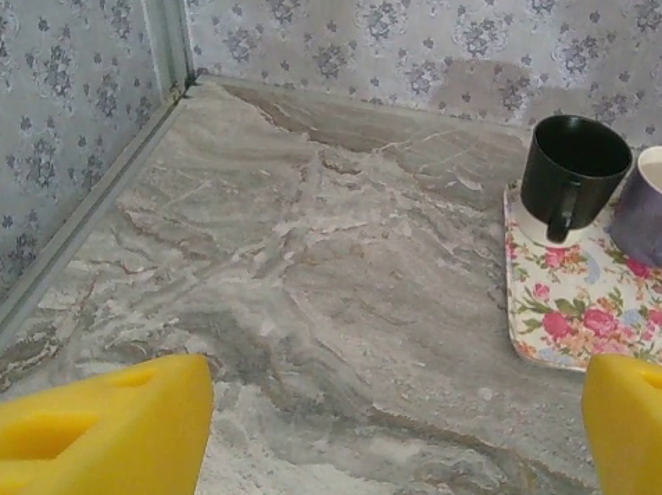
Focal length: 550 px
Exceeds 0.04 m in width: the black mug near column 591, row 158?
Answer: yes
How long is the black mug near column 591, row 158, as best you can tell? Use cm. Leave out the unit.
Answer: 12.6
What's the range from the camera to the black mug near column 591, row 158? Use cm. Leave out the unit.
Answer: 51.0
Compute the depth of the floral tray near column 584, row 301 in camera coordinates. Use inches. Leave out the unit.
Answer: 18.9
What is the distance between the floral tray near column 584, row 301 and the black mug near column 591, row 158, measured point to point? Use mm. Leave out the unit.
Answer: 132
